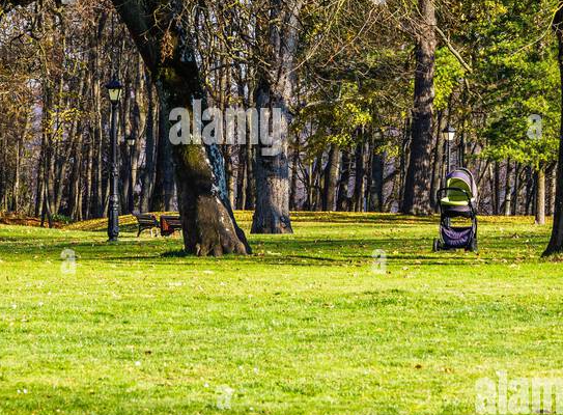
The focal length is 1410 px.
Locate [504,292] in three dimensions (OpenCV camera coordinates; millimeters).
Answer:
(2944, 1115, 18788)

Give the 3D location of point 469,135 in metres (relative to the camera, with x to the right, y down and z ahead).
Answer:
(9.00, -3.47, 67.98)

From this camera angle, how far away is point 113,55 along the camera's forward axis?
58.9 metres

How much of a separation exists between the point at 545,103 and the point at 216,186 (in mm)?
23756

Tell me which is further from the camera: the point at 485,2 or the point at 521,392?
the point at 485,2

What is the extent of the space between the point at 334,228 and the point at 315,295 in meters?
22.5

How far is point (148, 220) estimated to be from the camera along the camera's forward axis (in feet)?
119

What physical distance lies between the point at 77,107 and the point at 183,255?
38.9 meters

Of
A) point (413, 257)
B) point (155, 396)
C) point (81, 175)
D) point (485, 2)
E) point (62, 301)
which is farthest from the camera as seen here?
point (81, 175)

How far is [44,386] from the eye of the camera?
11825 millimetres

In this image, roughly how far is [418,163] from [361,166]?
64.7 ft

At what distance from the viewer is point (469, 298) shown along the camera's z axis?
18.0 metres

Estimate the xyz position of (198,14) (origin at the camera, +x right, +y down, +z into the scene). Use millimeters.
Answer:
(-1565, -3647, 26447)

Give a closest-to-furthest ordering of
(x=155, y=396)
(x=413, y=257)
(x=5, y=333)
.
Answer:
1. (x=155, y=396)
2. (x=5, y=333)
3. (x=413, y=257)

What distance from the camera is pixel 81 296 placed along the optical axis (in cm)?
1807

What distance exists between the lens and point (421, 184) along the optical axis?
49104 mm

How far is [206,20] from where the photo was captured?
22.8 metres

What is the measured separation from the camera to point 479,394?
38.0 ft

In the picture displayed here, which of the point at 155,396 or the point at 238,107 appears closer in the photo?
the point at 155,396

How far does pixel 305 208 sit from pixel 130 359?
209 feet

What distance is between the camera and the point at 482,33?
48.7 meters

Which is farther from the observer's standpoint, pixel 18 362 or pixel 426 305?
pixel 426 305

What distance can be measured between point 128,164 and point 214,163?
44611mm
